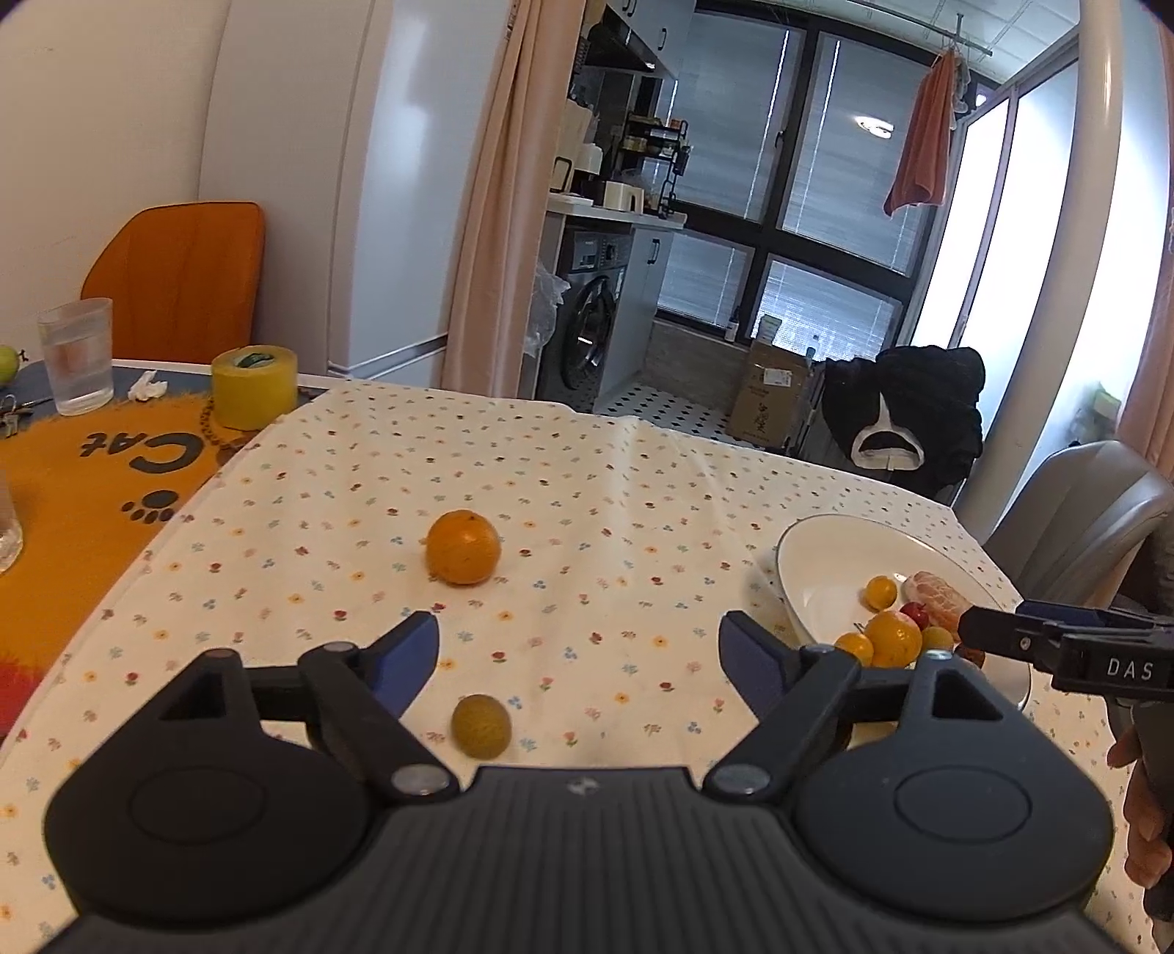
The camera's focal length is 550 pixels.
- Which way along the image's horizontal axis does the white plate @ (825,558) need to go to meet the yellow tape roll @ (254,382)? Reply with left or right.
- Left
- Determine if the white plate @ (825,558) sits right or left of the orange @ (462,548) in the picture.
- Right
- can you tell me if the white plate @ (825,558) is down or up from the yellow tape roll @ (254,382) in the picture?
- Down
